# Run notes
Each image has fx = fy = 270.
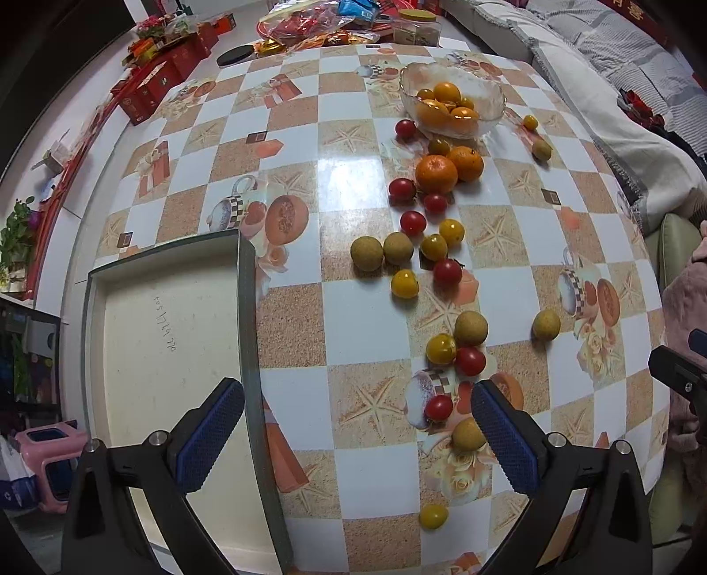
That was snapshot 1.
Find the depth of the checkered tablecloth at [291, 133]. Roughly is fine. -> 26 cm
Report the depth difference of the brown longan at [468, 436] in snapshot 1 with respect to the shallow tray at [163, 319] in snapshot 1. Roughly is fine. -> -4 cm
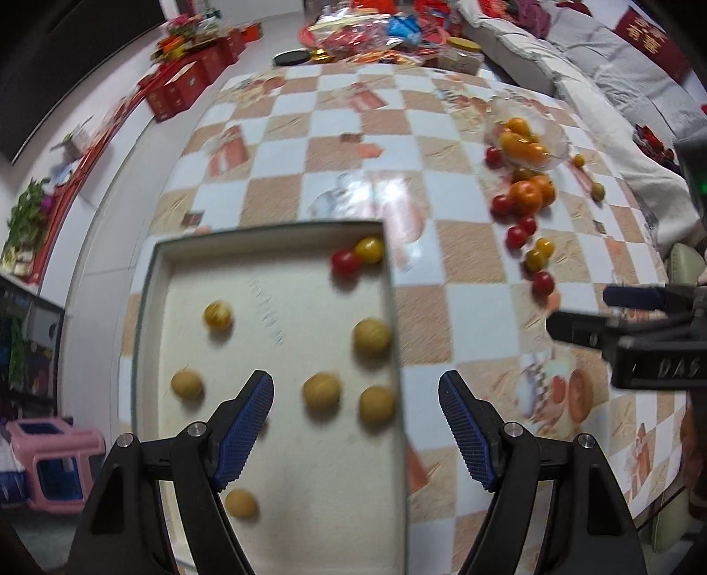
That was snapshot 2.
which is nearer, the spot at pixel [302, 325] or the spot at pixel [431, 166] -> The spot at pixel [302, 325]
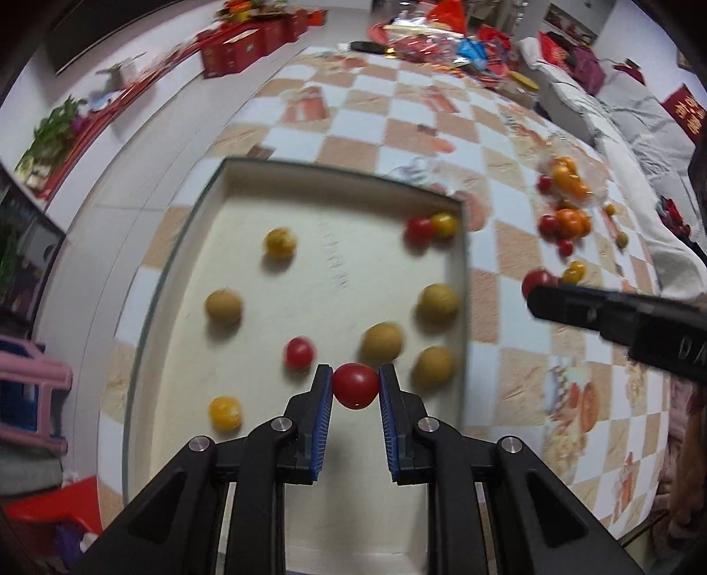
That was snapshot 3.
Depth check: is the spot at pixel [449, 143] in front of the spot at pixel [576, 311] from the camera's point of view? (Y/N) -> N
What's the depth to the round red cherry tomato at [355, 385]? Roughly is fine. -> 11 cm
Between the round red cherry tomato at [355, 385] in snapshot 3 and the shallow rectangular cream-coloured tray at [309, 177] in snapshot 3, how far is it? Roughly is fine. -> 17 cm
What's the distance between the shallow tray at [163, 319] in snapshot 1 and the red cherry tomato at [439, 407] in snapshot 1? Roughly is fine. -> 25 cm
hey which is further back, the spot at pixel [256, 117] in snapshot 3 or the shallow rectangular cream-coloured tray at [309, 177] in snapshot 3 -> The spot at pixel [256, 117] in snapshot 3
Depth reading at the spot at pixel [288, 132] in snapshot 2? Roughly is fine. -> 29 cm
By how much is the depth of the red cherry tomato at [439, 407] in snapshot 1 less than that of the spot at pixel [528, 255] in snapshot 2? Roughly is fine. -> 4 cm
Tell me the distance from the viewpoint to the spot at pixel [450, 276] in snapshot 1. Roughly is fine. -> 20 cm
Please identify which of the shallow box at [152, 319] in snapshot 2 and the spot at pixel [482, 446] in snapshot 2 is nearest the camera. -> The spot at pixel [482, 446] in snapshot 2
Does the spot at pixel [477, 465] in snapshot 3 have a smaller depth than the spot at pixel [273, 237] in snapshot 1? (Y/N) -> Y
